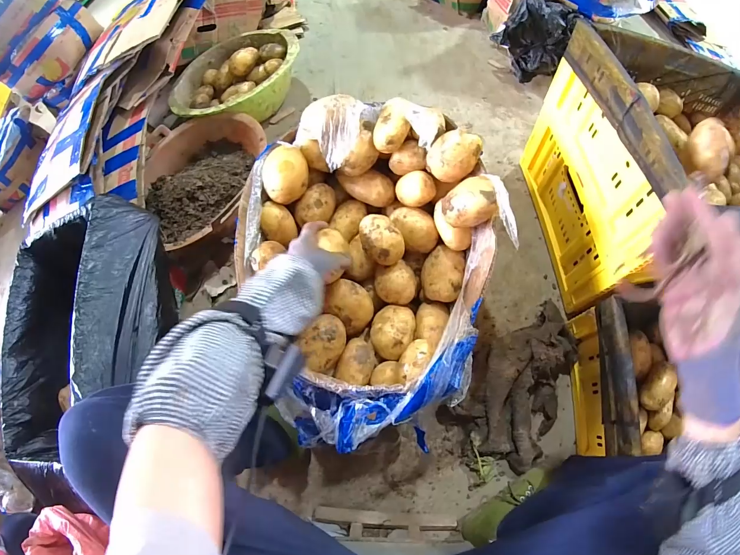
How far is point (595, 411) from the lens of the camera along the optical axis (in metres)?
0.582

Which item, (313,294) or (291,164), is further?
(291,164)

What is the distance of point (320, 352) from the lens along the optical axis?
1.766ft

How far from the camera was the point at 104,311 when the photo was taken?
18.73 inches

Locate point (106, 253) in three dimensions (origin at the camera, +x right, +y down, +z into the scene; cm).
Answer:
(-45.4, -5.1, 50.9)

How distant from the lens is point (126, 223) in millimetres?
555

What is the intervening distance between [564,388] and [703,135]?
564 mm

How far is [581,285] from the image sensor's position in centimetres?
63.8

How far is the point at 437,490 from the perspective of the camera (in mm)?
628

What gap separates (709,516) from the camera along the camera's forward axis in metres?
0.147

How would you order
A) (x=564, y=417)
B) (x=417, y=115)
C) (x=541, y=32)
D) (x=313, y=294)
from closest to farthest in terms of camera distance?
(x=313, y=294)
(x=417, y=115)
(x=564, y=417)
(x=541, y=32)

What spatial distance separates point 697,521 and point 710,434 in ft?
0.284

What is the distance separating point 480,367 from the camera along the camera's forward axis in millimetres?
661

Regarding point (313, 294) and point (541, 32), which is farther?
point (541, 32)

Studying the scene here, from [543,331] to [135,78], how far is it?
1.290m

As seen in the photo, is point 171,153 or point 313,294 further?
point 171,153

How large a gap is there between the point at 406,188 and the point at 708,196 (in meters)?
0.544

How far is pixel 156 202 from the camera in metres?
0.835

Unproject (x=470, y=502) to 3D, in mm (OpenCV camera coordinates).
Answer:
(194, 445, 607)

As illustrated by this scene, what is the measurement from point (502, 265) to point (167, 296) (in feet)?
2.266

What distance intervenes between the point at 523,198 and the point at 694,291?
651 mm

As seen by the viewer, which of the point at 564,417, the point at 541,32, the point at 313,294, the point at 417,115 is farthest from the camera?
the point at 541,32

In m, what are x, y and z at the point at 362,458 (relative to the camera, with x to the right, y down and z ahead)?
(-0.021, 0.357, 0.663)
